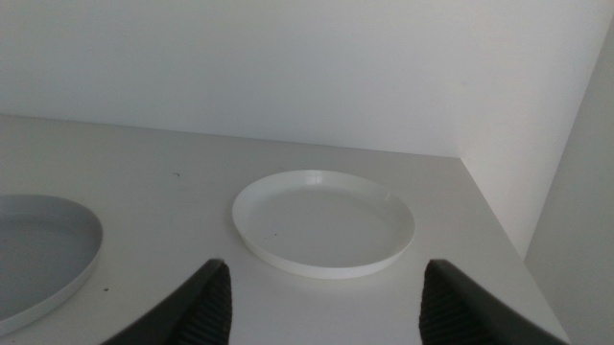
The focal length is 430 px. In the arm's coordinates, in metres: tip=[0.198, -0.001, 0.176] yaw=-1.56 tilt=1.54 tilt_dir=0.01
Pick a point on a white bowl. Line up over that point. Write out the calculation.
White bowl: pixel (324, 222)
Where the gripper would land: below the picture
Offset right in the picture: about 0.017 m
Offset up in the picture: about 0.308 m
Picture right, in the arm's axes = (cos(yaw), sin(yaw)) = (cos(-1.56), sin(-1.56)) = (0.011, -1.000)
Picture up, in the arm's axes = (-sin(yaw), cos(yaw)) = (1.000, 0.011)
Move = offset right * picture right + offset up * picture up = 0.017 * (0.011, -1.000) + 0.308 * (1.000, 0.011) = (0.308, -0.014) m
New position = tip + move = (0.198, -0.001) + (0.308, -0.014) = (0.506, -0.015) m
Length of the move = sqrt(0.308^2 + (-0.014)^2) = 0.308 m
Lined up before moving (within 0.02 m)? 0.308 >= 0.02, so no
